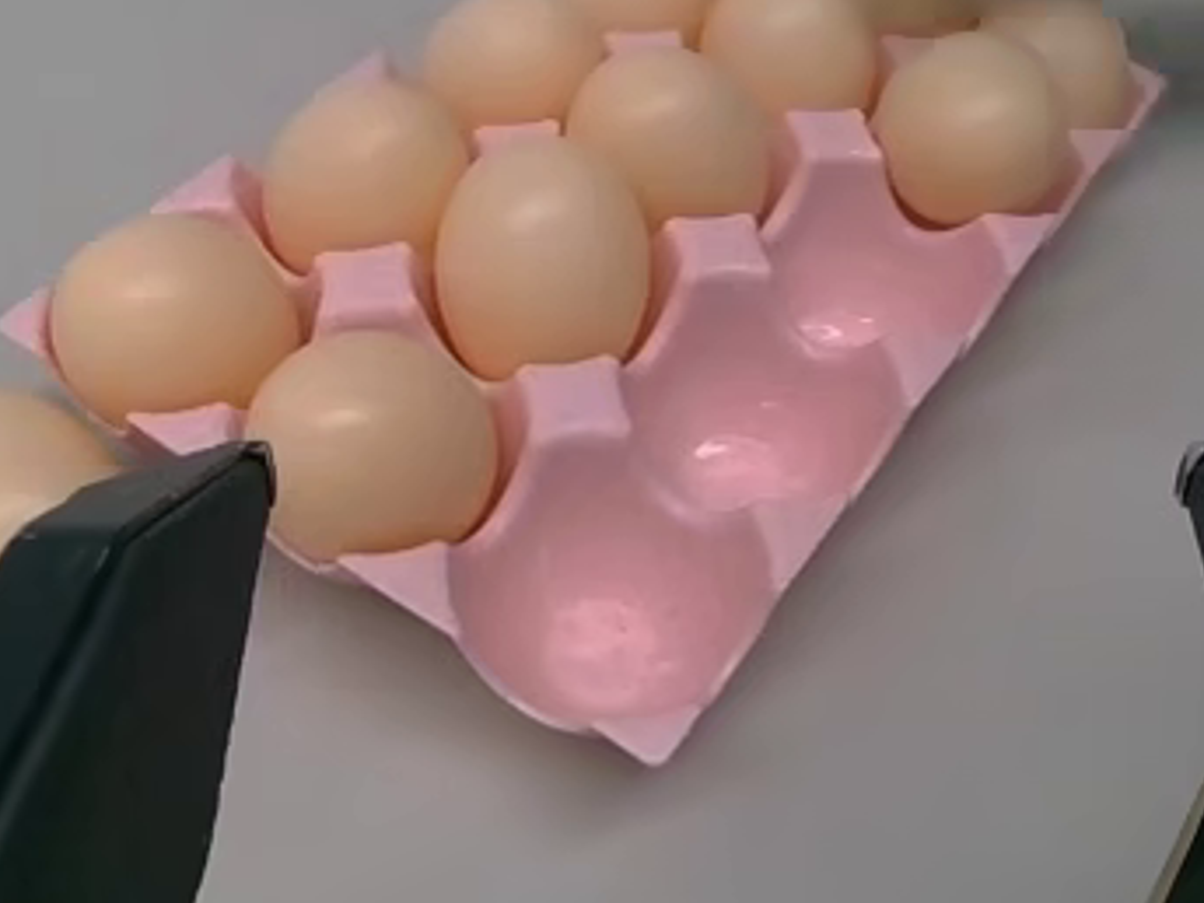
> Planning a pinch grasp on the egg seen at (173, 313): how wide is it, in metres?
0.038 metres
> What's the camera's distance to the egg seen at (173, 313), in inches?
8.7 inches
